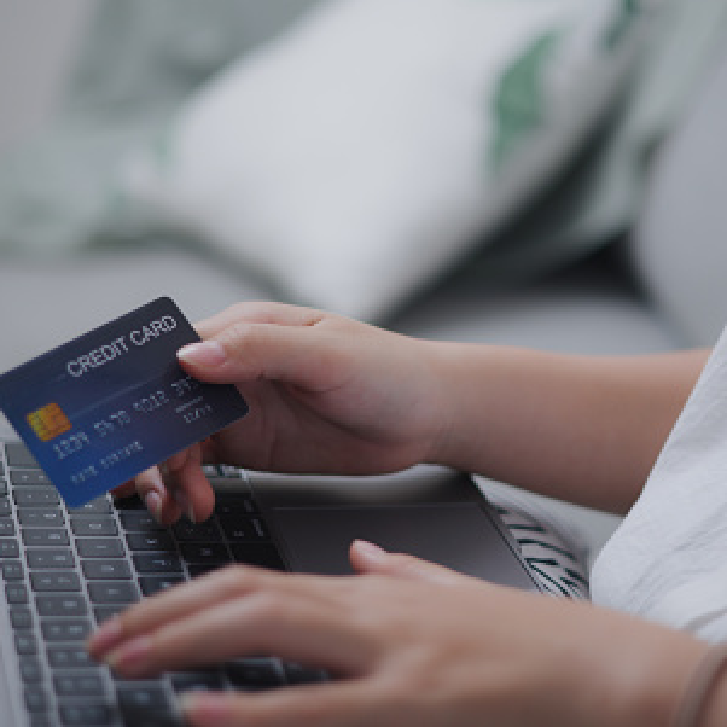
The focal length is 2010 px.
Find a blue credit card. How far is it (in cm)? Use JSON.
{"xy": [112, 402], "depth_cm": 76.1}
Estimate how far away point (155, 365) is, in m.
0.775
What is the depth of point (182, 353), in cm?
77.5
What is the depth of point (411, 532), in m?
0.828
